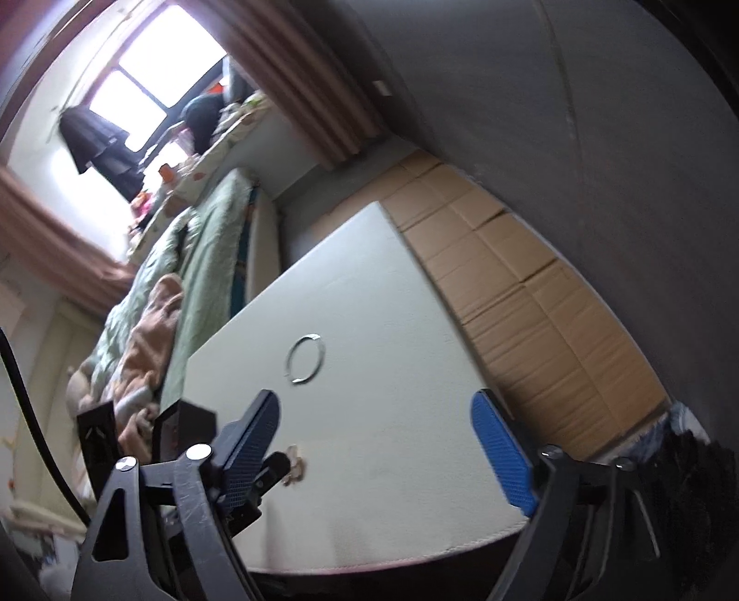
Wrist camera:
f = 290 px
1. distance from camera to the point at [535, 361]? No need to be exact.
0.55 metres.
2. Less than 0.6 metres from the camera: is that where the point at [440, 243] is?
No.
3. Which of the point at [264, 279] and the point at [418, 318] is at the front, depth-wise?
The point at [418, 318].
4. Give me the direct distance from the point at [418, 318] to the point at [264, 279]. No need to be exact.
0.86 metres.
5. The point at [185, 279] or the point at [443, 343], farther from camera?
The point at [185, 279].
